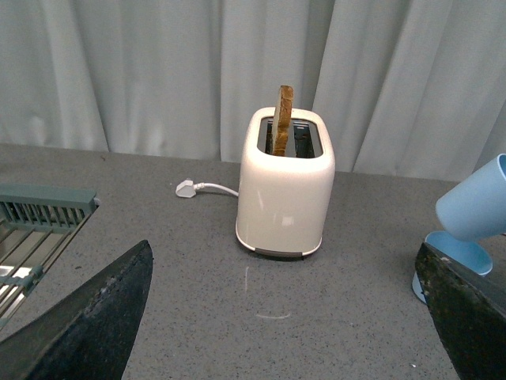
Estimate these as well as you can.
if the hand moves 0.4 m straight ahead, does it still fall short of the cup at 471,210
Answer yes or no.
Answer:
no
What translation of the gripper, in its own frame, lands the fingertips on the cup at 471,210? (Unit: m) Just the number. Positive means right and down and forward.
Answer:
[0.239, 0.126, 0.220]
